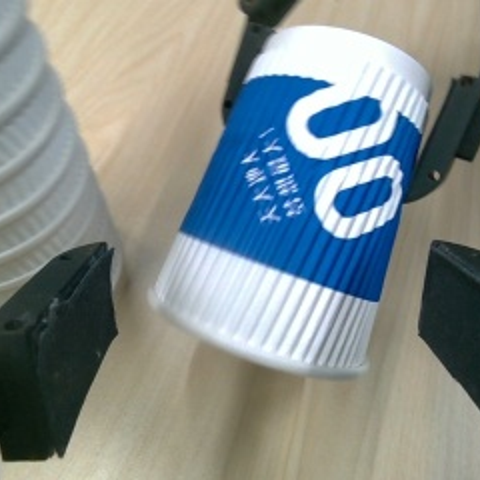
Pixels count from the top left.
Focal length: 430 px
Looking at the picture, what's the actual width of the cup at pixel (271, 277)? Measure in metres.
~0.057 metres.
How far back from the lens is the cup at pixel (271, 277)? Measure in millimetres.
~111 millimetres.
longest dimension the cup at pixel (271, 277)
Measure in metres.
~0.091 metres.
